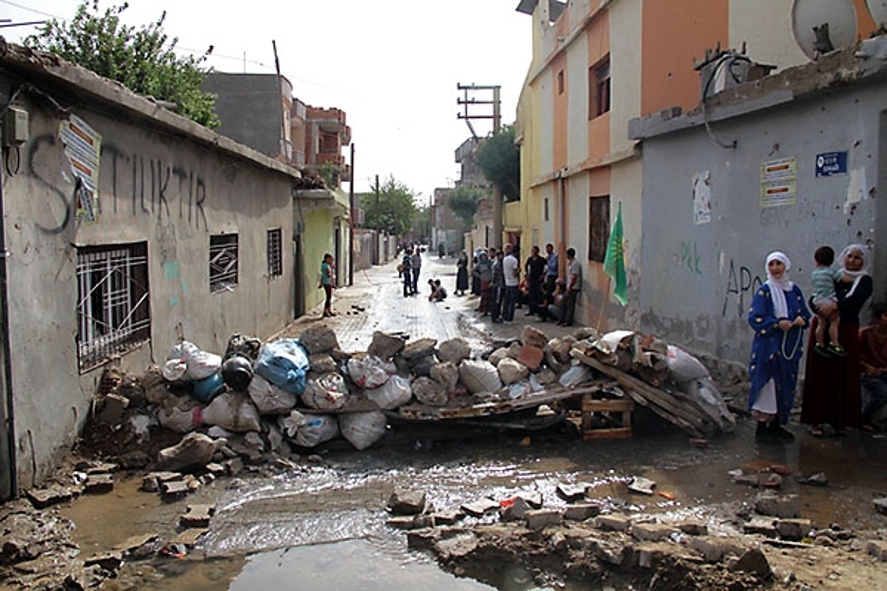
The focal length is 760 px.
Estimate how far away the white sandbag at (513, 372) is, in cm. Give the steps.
Edges: (500, 380), (528, 370)
Actual size ≈ 27.7 cm
Size in pixels = √((528 − 500)² + (380 − 370)²) = 30 px
Depth = focal length × actual size / size in pixels = 760 × 27.7 / 30 = 701.7 cm
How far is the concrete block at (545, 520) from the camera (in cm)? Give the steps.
Edges: (524, 520), (562, 516)
Actual size ≈ 23.4 cm
Size in pixels = √((562 − 524)² + (520 − 516)²) = 38 px
Depth = focal length × actual size / size in pixels = 760 × 23.4 / 38 = 468.0 cm
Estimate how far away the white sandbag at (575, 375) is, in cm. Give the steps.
Edges: (558, 382), (589, 369)
Actual size ≈ 30.9 cm
Size in pixels = √((589 − 558)² + (382 − 369)²) = 34 px
Depth = focal length × actual size / size in pixels = 760 × 30.9 / 34 = 690.7 cm
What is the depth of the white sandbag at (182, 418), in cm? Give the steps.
Edges: (158, 420), (201, 419)
Actual size ≈ 36.6 cm
Size in pixels = √((201 − 158)² + (420 − 419)²) = 43 px
Depth = focal length × actual size / size in pixels = 760 × 36.6 / 43 = 646.9 cm
